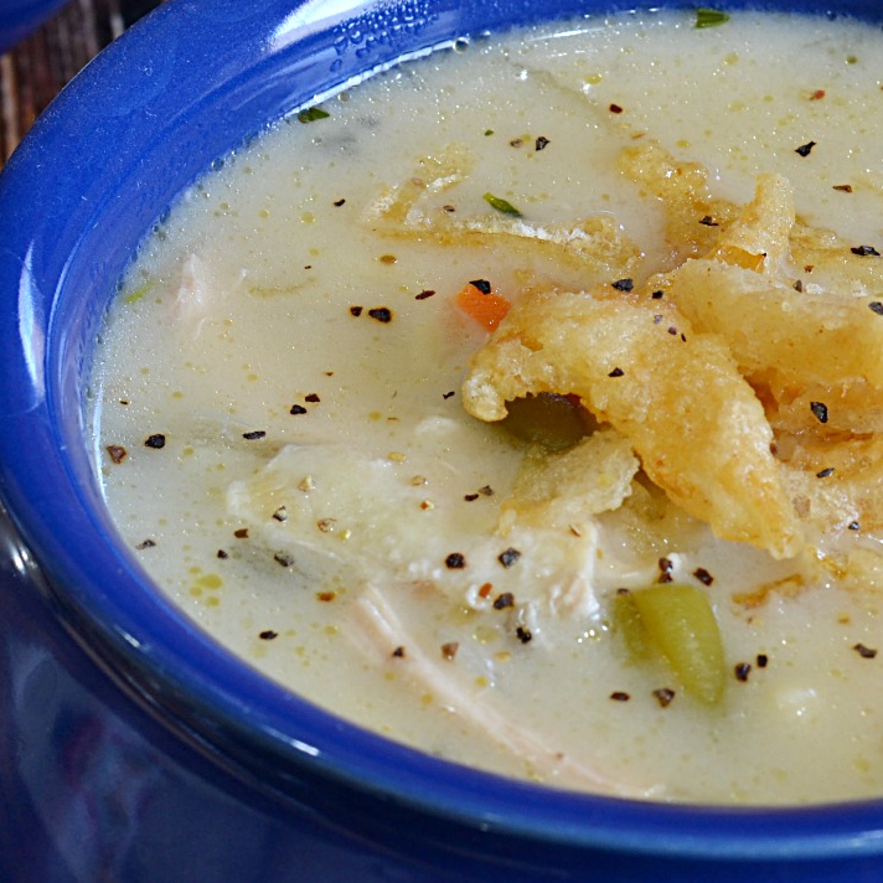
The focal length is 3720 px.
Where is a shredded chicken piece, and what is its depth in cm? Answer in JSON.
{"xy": [475, 701], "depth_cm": 29.1}
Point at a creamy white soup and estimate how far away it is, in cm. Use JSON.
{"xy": [723, 411], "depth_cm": 29.8}
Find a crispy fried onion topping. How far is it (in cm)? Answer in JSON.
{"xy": [770, 370], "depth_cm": 31.0}
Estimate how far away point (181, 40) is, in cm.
32.5
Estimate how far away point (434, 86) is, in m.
0.350
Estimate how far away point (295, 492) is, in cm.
30.6
